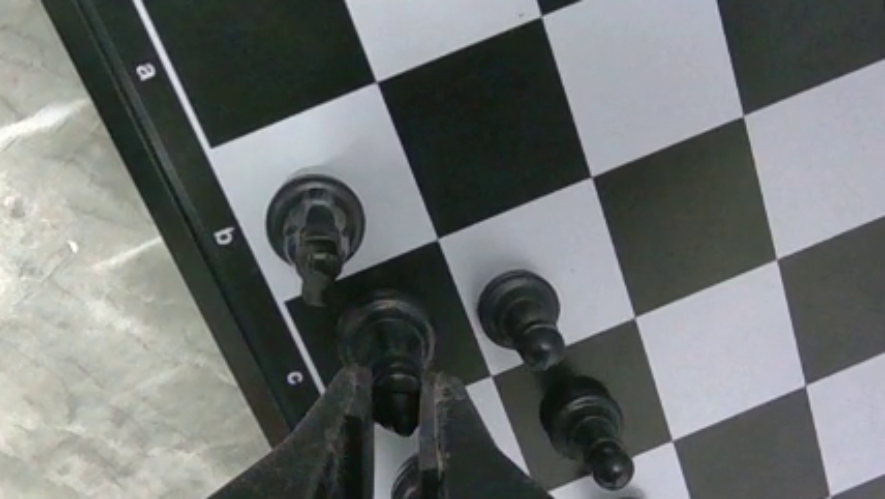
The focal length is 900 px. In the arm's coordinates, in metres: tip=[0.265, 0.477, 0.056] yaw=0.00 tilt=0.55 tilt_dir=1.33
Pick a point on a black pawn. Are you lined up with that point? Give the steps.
Black pawn: at (522, 305)
Where the gripper would land: (391, 339)
Error right in the image ≈ 0.026 m
Error up in the image ≈ 0.005 m
Image right, in the arm's axes = (cos(yaw), sin(yaw)) = (cos(0.00), sin(0.00)) = (1.000, 0.000)
Image up, in the arm's axes = (-sin(yaw), cos(yaw)) = (0.000, 1.000)
Move = error right × image right + error up × image up = 0.026 × (1.000, 0.000) + 0.005 × (0.000, 1.000) = (0.026, 0.005) m
New position = tip + move = (0.265, 0.477) + (0.026, 0.005) = (0.291, 0.482) m
Distance to move = √(0.026² + 0.005²) = 0.026 m
Lined up (within 0.02 m)? 0.026 ≥ 0.02, so no
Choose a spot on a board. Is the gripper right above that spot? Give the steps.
Board: at (803, 69)
Where the gripper would land: (391, 339)
Error right in the image ≈ 0.081 m
Error up in the image ≈ 0.048 m
Image right, in the arm's axes = (cos(yaw), sin(yaw)) = (cos(0.00), sin(0.00)) = (1.000, 0.000)
Image up, in the arm's axes = (-sin(yaw), cos(yaw)) = (0.000, 1.000)
Move = error right × image right + error up × image up = 0.081 × (1.000, 0.000) + 0.048 × (0.000, 1.000) = (0.081, 0.048) m
New position = tip + move = (0.265, 0.477) + (0.081, 0.048) = (0.346, 0.525) m
Distance to move = √(0.081² + 0.048²) = 0.094 m
Lined up (within 0.02 m)? 0.094 ≥ 0.02, so no
